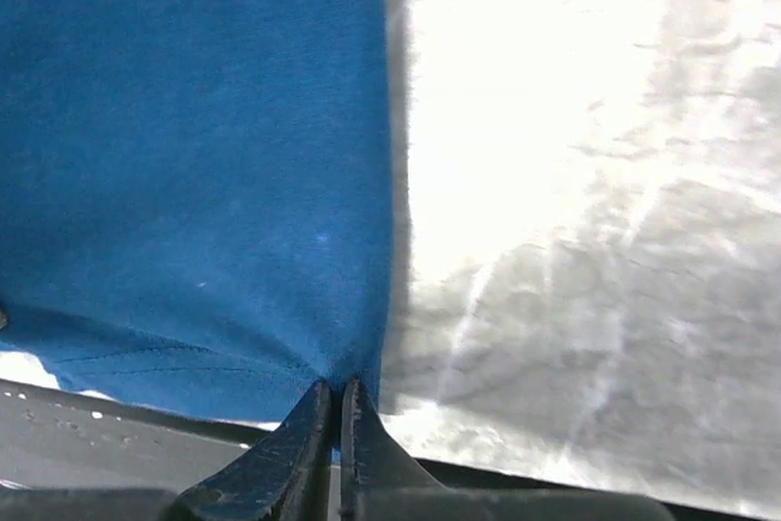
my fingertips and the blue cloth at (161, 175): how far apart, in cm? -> Roughly 7.4 centimeters
